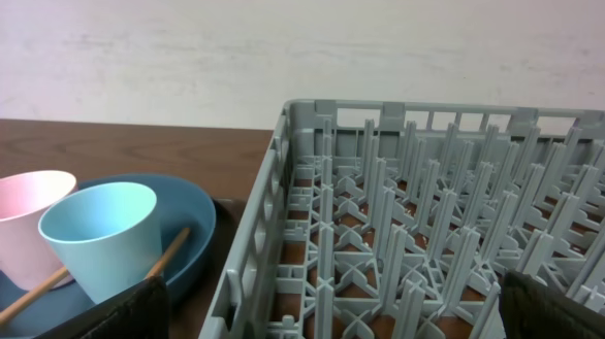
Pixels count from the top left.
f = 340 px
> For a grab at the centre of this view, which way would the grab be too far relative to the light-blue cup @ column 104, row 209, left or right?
right
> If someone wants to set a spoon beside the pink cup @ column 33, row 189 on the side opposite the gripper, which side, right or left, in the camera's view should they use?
left
